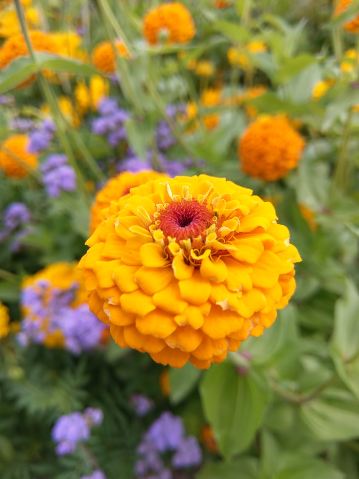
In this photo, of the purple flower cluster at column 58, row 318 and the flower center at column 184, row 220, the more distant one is the purple flower cluster.
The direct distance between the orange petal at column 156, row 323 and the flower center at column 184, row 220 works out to 3.4 cm.
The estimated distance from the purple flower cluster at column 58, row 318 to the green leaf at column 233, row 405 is 10.2 cm.
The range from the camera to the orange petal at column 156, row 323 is 9.8 cm.
